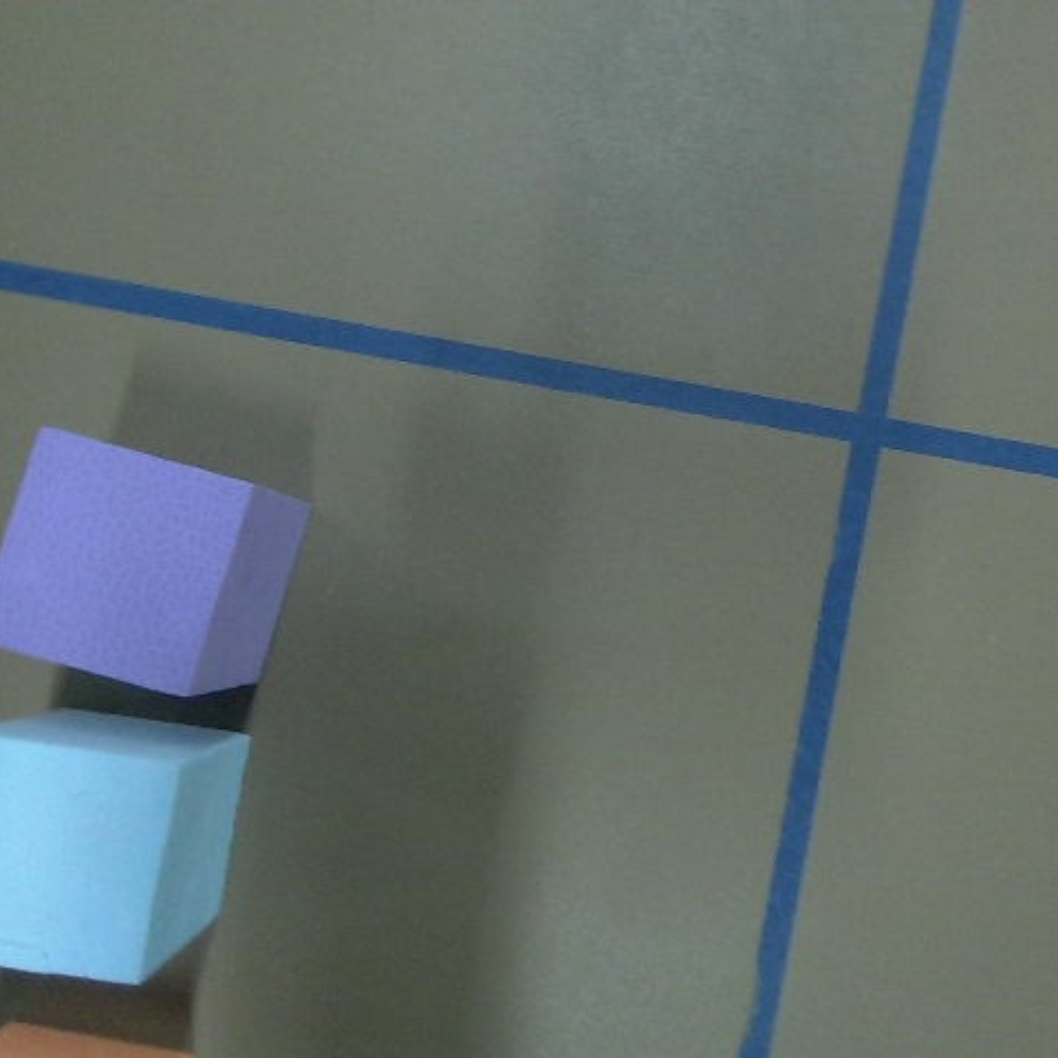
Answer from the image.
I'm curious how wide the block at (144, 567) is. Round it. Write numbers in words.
Eight centimetres

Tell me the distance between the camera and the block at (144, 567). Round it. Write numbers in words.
Twenty-eight centimetres

